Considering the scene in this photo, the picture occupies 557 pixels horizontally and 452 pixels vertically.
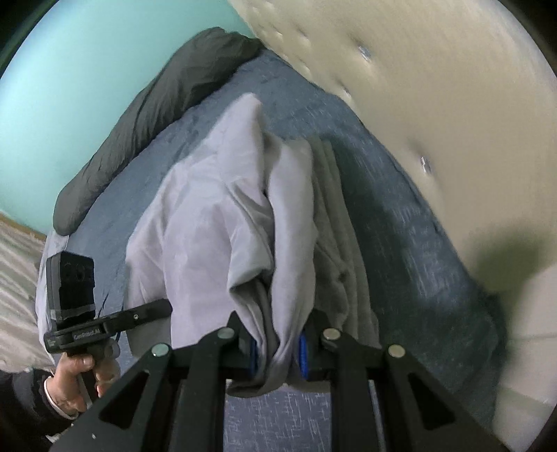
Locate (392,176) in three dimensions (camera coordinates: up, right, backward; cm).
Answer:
(7.8, 14.8, -24.1)

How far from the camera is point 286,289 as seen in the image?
0.323 feet

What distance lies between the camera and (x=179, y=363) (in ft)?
0.225

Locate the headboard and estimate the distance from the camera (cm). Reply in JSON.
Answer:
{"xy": [435, 104], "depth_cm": 10.5}

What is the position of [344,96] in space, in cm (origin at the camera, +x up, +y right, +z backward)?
(23.2, 11.2, -28.8)

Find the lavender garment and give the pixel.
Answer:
(216, 223)

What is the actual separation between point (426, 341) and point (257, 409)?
204mm

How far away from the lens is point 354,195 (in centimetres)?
25.7

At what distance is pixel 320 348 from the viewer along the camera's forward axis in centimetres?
8.0

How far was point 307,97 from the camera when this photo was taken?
0.385m

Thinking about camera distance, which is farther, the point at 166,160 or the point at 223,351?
the point at 166,160

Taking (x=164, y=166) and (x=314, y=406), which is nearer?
(x=314, y=406)

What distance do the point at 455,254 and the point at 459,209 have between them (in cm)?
5.8

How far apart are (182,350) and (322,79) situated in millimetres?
452

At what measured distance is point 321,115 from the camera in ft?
1.127

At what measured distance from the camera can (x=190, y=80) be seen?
0.638 m

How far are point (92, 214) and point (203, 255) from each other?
4.002ft

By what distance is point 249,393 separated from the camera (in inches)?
3.33

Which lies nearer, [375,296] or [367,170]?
[375,296]
